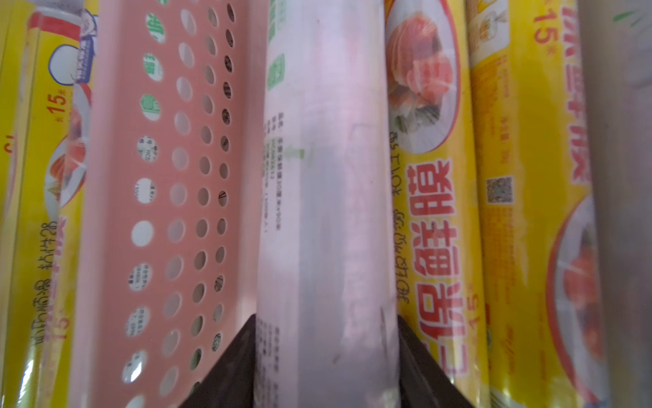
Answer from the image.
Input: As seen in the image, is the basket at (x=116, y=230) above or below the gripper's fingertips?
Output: Above
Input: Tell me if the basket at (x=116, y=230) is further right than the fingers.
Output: No
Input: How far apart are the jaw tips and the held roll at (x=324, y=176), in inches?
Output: 2.5
